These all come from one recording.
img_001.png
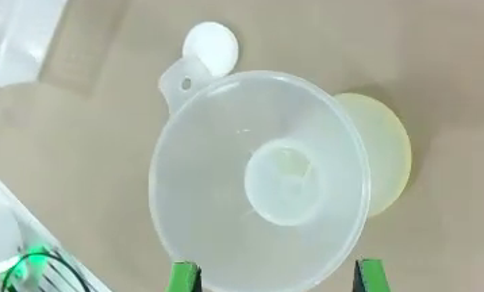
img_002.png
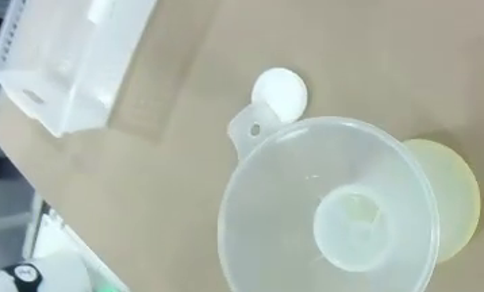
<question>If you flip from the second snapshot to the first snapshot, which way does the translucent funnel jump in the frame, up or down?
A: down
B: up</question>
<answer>B</answer>
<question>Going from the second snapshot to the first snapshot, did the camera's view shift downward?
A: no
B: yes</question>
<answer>B</answer>
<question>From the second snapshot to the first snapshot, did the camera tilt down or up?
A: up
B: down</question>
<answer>B</answer>
